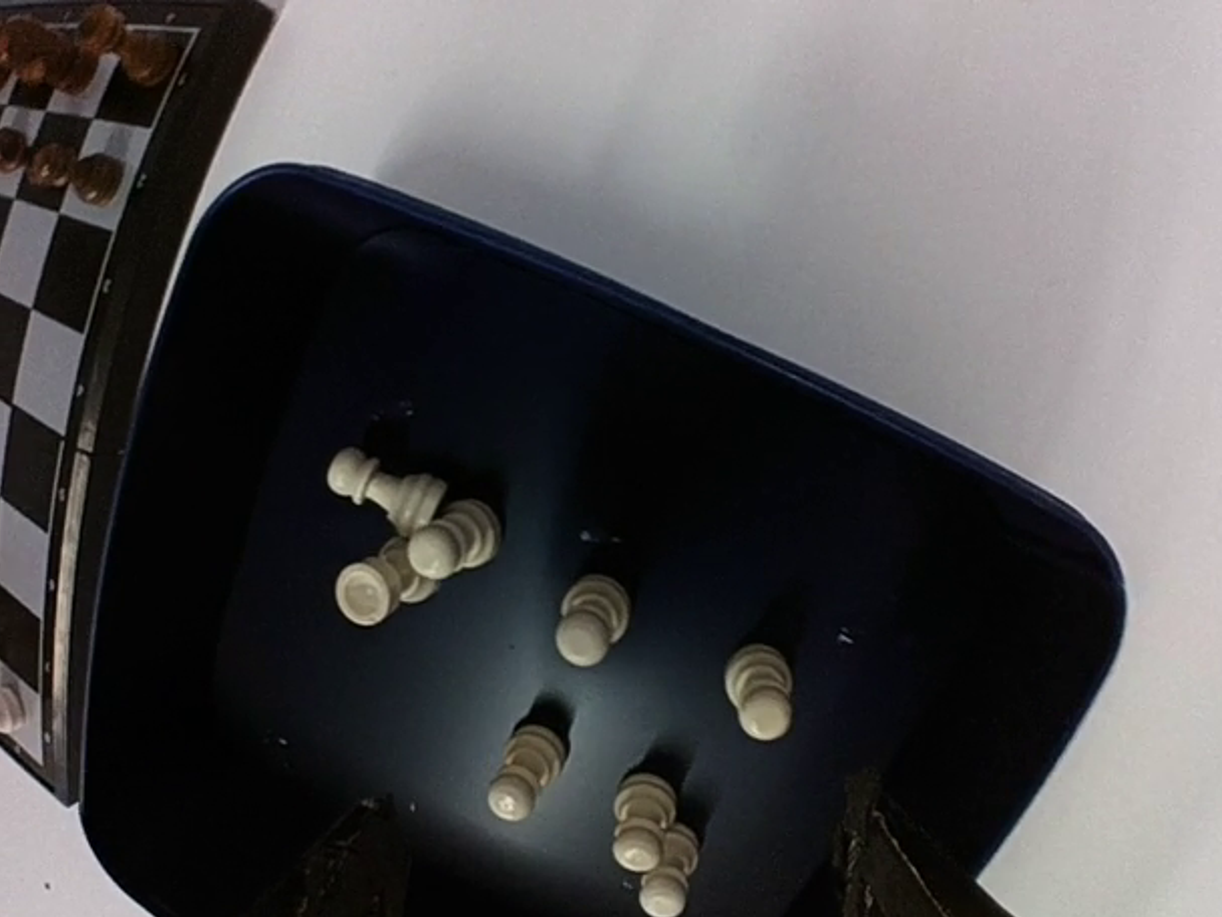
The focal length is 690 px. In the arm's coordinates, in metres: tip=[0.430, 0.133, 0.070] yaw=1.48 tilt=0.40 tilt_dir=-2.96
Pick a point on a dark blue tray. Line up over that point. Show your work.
Dark blue tray: pixel (796, 461)
Spot straight below the gripper: (649, 675)
Error right in the image: about 0.033 m
Error up in the image: about 0.051 m
Image right, in the arm's axes = (cos(yaw), sin(yaw)) = (cos(1.48), sin(1.48)) = (0.091, 0.996)
Image up, in the arm's axes = (-sin(yaw), cos(yaw)) = (-0.996, 0.091)
Move = error right * image right + error up * image up = 0.033 * (0.091, 0.996) + 0.051 * (-0.996, 0.091) = (-0.048, 0.038) m
Target = tip + move = (0.430, 0.133) + (-0.048, 0.038) = (0.382, 0.171) m
Distance to move = sqrt((-0.048)^2 + 0.038^2) = 0.061 m
Lined up to begin with (within 0.02 m)? 0.061 >= 0.02, so no
